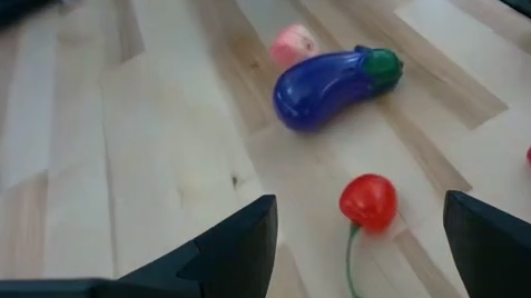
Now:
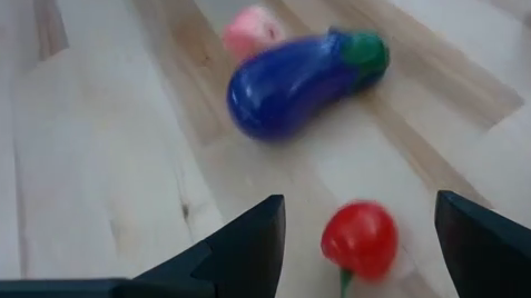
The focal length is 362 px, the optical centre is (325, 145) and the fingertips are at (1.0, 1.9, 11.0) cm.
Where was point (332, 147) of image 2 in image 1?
[351, 137]
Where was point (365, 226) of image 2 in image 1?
[372, 192]
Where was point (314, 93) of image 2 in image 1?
[339, 96]
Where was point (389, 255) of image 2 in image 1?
[389, 214]
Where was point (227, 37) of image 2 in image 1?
[273, 48]
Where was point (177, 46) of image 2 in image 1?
[232, 54]
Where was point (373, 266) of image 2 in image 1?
[376, 221]
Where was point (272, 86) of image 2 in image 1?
[308, 88]
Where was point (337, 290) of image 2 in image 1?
[347, 237]
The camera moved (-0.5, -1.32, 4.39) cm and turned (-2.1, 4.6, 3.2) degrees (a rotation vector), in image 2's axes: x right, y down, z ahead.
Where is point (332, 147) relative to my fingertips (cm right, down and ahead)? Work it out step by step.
Match in image 1: (351, 137)
Lens distortion: small
Corrected for the turn = (351, 137) rotated by (2.1, -4.6, -3.2) degrees = (321, 123)
Shift in y = 123 - 147 = -24 px
Pixels from centre = 123 - 145 = -22 px
Depth = (focal length × move down - pixels from centre × move ahead) / shift = (362 × (-1.32) - (-22) × 4.39) / (-24) = (-477.84 - (-96.58)) / (-24) = -381.26 / (-24) = 15.9 cm
Right of the camera = (x - centre x) × depth / focal length = (332 - 325) × 15.9 / 362 = 0.3 cm
Down from the camera = (y - centre y) × depth / focal length = (147 - 145) × 15.9 / 362 = 0.1 cm
Offset = (right, down, depth) - fingertips = (0.3, 0.1, 15.9) - (1.0, 1.9, 11.0) = (-0.7, -1.8, 4.9) cm
Between the fingers? no
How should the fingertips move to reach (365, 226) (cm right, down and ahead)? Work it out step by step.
Match in image 1: (372, 192)
Lens distortion: small
Corrected for the turn = (372, 192) rotated by (2.1, -4.6, -3.2) degrees = (345, 176)
Shift in y = 176 - 226 = -50 px
Pixels from centre = 176 - 145 = 31 px
Depth = (focal length × move down - pixels from centre × move ahead) / shift = (362 × (-1.32) - 31 × 4.39) / (-50) = (-477.84 - 136.09) / (-50) = -613.93 / (-50) = 12.3 cm
Right of the camera = (x - centre x) × depth / focal length = (365 - 325) × 12.3 / 362 = 1.4 cm
Down from the camera = (y - centre y) × depth / focal length = (226 - 145) × 12.3 / 362 = 2.8 cm
Offset = (right, down, depth) - fingertips = (1.4, 2.8, 12.3) - (1.0, 1.9, 11.0) = (0.4, 0.9, 1.3) cm
Between the fingers? maybe
